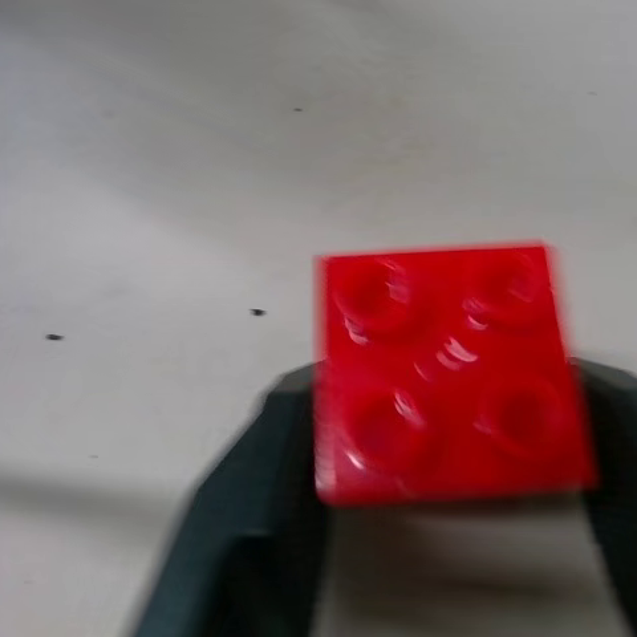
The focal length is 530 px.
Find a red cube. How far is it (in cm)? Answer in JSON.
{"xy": [449, 392], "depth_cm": 7.4}
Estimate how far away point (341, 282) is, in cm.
8.3
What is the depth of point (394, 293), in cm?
8.1
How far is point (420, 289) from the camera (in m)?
0.082
